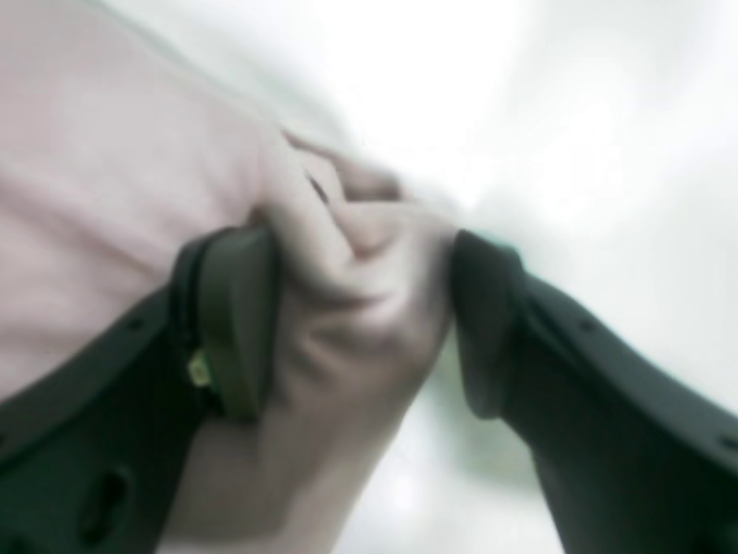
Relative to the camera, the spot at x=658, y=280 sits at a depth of 130 millimeters.
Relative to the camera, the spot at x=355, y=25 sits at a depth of 126 millimeters.
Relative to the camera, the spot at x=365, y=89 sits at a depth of 128 millimeters.
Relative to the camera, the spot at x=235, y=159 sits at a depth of 110 millimeters.
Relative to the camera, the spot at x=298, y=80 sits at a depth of 128 millimeters.
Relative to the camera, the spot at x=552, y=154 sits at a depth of 129 millimeters.
